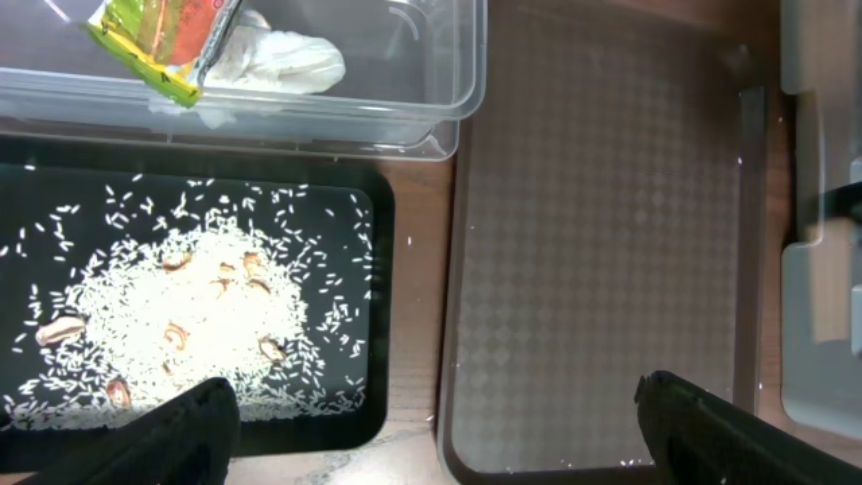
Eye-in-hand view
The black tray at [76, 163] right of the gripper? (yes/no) No
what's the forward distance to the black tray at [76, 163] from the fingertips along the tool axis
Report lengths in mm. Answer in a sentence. To be level with the black tray at [76, 163], the gripper must still advance 205 millimetres.
